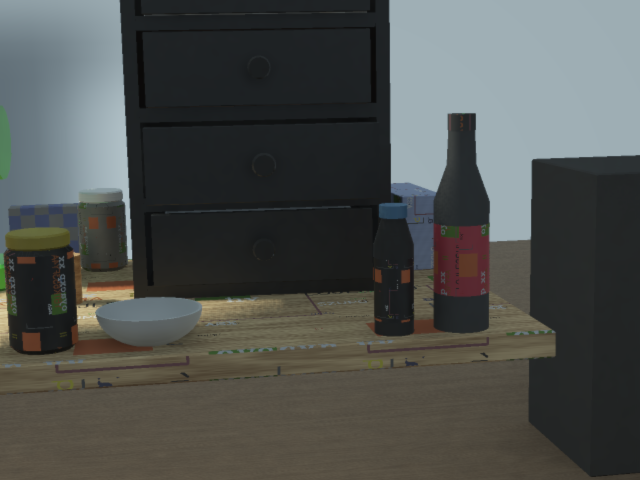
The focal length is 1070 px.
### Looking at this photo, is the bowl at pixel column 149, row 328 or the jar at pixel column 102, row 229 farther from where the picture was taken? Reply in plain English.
The jar is further away.

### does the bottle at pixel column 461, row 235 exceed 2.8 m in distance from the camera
nope

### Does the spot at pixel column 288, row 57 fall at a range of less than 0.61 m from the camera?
nope

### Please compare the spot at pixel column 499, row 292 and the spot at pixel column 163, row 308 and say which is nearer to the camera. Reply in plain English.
The spot at pixel column 163, row 308 sits closer.

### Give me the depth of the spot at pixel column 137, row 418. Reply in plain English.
It's roughly 3.17 m from the lens.

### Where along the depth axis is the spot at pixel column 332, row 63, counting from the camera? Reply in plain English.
About 1.29 m from the camera.

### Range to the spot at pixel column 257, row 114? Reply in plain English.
Roughly 1.31 m.

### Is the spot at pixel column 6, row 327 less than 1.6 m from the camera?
yep

